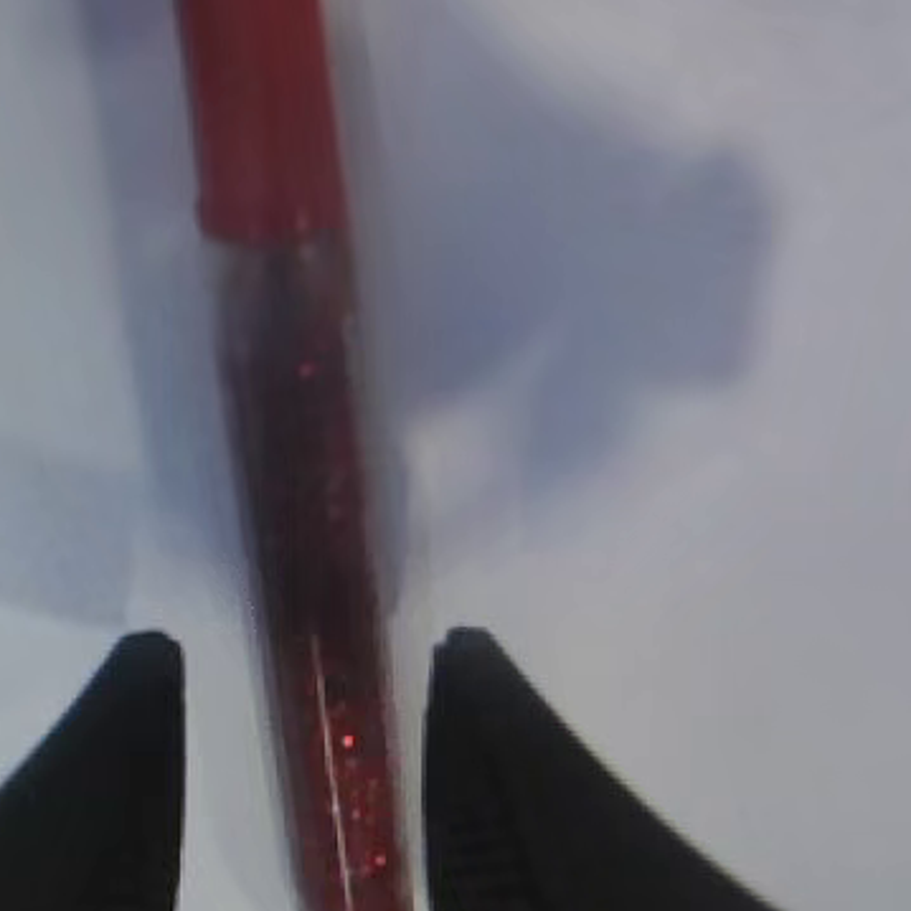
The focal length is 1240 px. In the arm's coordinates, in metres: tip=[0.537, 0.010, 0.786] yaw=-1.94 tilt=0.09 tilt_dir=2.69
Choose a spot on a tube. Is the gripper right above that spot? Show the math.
Tube: at (277, 404)
Where the gripper would land: (308, 626)
Offset right in the picture ≈ -0.003 m
Offset up in the picture ≈ 0.025 m
Picture right, in the arm's axes = (cos(yaw), sin(yaw)) = (cos(-1.94), sin(-1.94)) = (-0.361, -0.933)
Picture up, in the arm's axes = (-sin(yaw), cos(yaw)) = (0.933, -0.361)
Move = offset right * picture right + offset up * picture up = -0.003 * (-0.361, -0.933) + 0.025 * (0.933, -0.361) = (0.024, -0.006) m
Goal = tip + move = (0.537, 0.010) + (0.024, -0.006) = (0.561, 0.004) m
Length of the move = sqrt(0.024^2 + (-0.006)^2) = 0.025 m
Lined up (within 0.02 m)? 0.025 >= 0.02, so no
